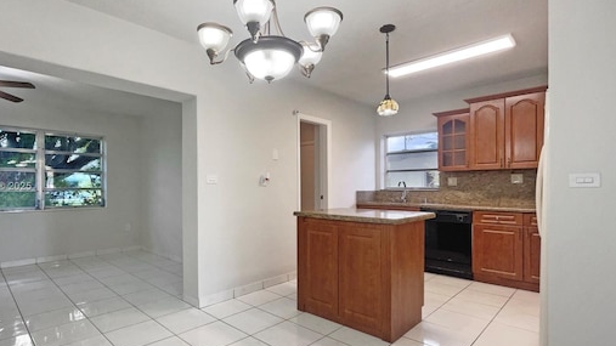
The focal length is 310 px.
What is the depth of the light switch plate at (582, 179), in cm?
188.0
